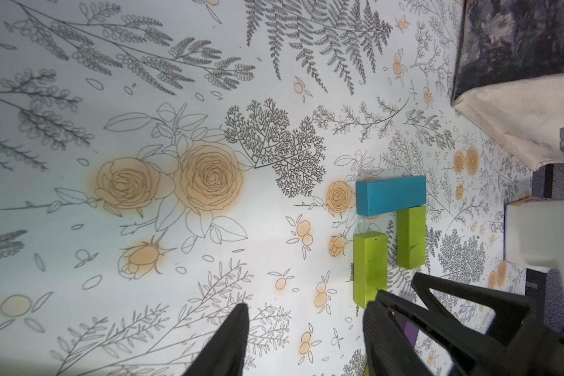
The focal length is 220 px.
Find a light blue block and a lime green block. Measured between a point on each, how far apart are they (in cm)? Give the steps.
Light blue block: pixel (383, 196), depth ≈ 20.3 cm
Lime green block: pixel (370, 242), depth ≈ 19.6 cm
Difference across the image ≈ 4.1 cm
Depth difference = 20.3 - 19.6 = 0.7 cm
Total distance = √(difference across the image² + depth difference²) = √(4.1² + 0.7²) = 4.2 cm
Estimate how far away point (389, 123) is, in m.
0.226
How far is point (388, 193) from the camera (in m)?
0.206
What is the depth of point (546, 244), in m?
0.343
